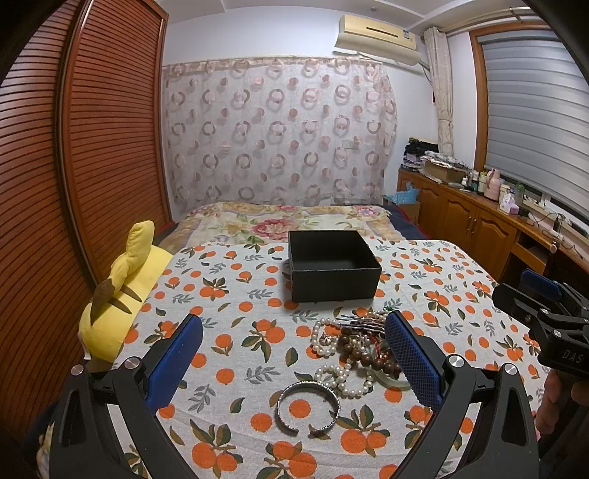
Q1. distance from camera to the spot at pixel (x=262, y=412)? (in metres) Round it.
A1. Approximately 0.18m.

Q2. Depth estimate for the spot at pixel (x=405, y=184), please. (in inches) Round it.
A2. Its depth is about 80in.

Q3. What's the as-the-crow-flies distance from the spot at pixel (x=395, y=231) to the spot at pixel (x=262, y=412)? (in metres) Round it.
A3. Somewhere around 1.25m.

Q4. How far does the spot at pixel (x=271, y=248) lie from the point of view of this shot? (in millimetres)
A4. Around 465mm.

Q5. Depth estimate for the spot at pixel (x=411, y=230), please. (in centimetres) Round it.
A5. The depth is 124cm.

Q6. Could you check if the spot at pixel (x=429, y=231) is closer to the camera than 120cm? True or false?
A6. False.

